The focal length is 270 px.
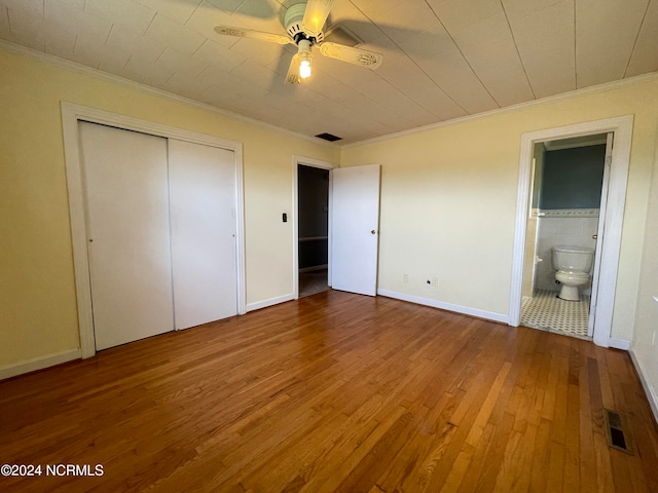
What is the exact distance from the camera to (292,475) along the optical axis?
4.03 ft

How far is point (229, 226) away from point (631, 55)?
12.1 ft

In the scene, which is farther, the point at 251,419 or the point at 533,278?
the point at 533,278

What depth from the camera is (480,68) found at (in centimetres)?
205

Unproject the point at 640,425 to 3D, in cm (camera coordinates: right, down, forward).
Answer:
(178, 102, 152)

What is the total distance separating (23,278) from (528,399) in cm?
365

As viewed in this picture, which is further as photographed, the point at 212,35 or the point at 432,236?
the point at 432,236

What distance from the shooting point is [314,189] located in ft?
20.4

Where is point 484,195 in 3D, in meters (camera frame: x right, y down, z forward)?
(1.78, -0.58, 3.04)

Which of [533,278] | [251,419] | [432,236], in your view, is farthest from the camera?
[533,278]

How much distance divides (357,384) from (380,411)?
0.95ft

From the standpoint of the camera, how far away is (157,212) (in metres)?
2.59

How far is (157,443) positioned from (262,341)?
1198mm

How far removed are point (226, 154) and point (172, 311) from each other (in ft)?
5.88

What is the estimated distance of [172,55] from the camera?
6.31 ft

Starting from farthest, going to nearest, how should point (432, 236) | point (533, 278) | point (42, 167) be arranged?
point (533, 278) → point (432, 236) → point (42, 167)

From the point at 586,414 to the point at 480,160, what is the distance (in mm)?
2464

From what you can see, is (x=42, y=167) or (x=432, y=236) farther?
(x=432, y=236)

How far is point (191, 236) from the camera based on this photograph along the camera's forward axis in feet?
9.25

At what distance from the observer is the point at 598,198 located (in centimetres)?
391

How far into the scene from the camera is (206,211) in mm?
2902

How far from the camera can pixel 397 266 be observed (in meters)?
3.84

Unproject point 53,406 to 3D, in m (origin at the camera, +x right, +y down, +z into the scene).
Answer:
(-1.72, 1.00, 1.67)
